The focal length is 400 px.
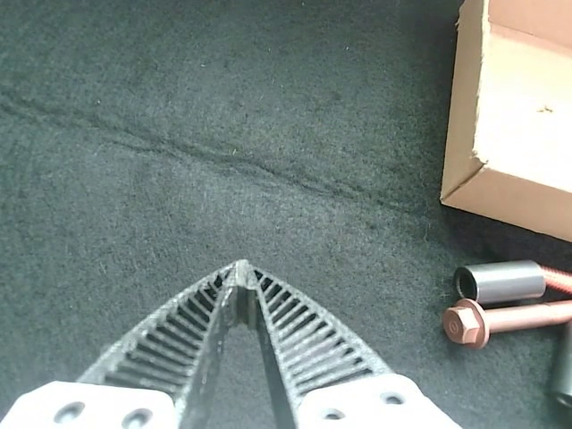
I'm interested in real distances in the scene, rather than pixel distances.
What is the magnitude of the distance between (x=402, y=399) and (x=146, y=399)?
1.86 inches

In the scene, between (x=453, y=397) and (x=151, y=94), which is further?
(x=151, y=94)

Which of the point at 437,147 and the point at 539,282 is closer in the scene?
the point at 539,282

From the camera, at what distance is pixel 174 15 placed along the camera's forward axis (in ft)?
0.726

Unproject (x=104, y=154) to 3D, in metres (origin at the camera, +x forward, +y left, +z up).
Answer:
(0.183, 0.082, 0.028)

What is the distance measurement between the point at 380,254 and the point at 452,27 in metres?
0.157

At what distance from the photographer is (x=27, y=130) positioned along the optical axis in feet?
0.602

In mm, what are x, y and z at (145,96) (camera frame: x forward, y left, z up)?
(198, 68, 58)

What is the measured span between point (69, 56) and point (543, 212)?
0.770 ft

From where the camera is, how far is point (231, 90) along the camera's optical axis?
20.6cm

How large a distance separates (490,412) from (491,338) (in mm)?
29

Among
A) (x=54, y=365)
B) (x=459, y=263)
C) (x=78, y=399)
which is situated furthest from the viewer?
(x=459, y=263)

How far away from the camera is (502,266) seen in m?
0.167

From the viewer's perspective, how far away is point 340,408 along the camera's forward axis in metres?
0.074

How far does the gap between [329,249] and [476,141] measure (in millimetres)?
75

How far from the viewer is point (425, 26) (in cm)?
24.2

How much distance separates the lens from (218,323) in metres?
0.105

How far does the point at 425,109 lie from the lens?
21.6 cm

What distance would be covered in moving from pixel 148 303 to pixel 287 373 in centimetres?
9.1

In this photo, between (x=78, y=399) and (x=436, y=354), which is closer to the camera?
(x=78, y=399)

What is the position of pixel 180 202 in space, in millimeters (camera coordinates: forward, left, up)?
(178, 46, 6)

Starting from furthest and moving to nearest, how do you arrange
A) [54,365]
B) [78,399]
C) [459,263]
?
[459,263]
[54,365]
[78,399]

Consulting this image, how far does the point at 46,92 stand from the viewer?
19.2cm
